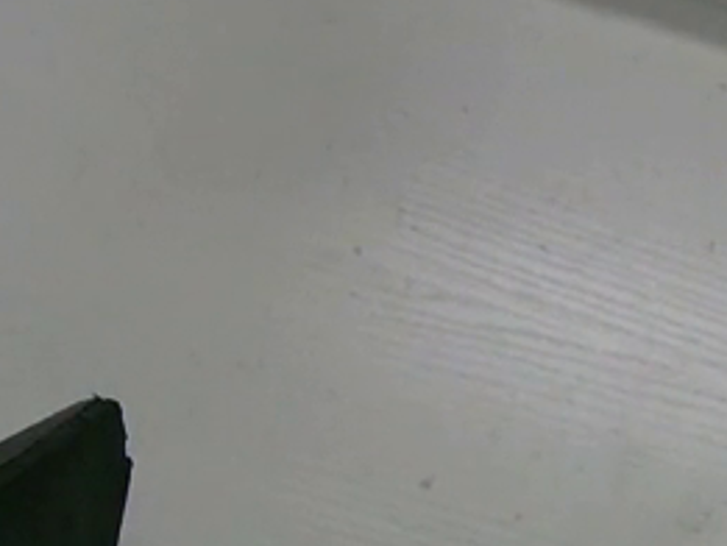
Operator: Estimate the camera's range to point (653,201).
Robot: around 38.2 centimeters
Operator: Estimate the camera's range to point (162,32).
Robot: around 39.6 centimeters
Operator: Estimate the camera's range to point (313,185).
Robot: around 38.6 centimeters
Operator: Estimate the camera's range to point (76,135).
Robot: around 39.0 centimeters
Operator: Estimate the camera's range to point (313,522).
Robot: around 36.7 centimeters
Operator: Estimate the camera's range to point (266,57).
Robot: around 39.3 centimeters
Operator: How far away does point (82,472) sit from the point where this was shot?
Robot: around 13.6 centimeters
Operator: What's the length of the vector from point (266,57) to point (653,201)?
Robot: around 14.6 centimeters
